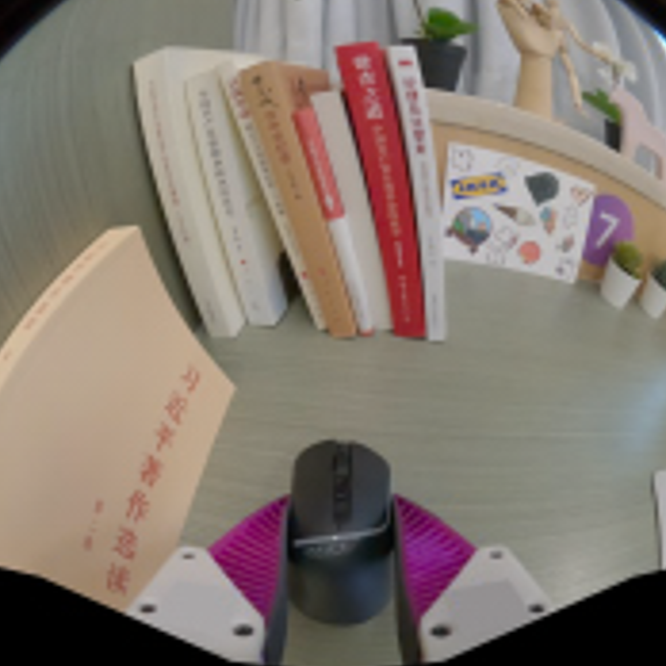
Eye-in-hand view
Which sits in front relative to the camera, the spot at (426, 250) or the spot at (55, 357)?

spot at (55, 357)

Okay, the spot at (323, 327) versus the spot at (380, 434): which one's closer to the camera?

spot at (380, 434)

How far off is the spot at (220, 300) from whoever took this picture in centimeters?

26.6

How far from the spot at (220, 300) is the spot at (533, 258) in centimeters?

36.9

